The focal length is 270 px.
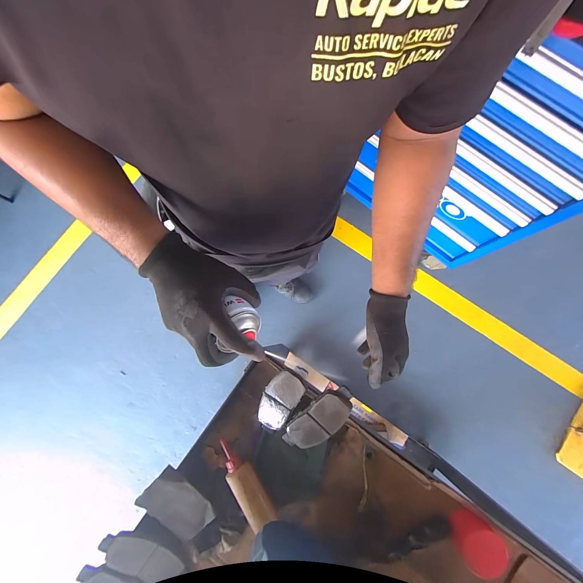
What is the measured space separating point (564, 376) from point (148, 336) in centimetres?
195.9

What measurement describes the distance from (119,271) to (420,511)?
57.65 inches

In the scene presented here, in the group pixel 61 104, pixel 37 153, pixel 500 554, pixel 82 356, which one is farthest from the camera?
pixel 82 356

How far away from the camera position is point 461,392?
4.406ft

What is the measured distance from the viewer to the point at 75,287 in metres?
1.345

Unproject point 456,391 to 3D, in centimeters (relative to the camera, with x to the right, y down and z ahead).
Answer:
(80.9, 48.8, 134.2)

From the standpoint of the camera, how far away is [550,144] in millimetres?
612

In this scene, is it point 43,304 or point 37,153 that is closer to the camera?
point 37,153

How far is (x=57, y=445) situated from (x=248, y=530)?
1405mm

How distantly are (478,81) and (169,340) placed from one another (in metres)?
1.293

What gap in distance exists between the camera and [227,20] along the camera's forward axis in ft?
0.480

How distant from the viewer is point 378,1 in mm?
141

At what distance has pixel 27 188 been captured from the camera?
147.7 cm

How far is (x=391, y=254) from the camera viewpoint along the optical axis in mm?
375

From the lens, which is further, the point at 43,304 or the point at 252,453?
the point at 43,304

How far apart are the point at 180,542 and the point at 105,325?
1.159m

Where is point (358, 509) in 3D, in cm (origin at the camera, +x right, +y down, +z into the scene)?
(11.2, 36.4, 45.8)

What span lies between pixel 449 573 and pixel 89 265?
64.71 inches

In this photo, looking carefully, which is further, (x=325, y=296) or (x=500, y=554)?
(x=325, y=296)

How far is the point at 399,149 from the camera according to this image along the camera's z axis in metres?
0.338

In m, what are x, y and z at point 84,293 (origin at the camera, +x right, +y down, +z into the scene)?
(-1.009, 0.008, 1.336)

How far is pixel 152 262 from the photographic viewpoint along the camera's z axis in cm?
30.1

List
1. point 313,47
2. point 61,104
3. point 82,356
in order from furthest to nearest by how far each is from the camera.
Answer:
point 82,356 → point 61,104 → point 313,47
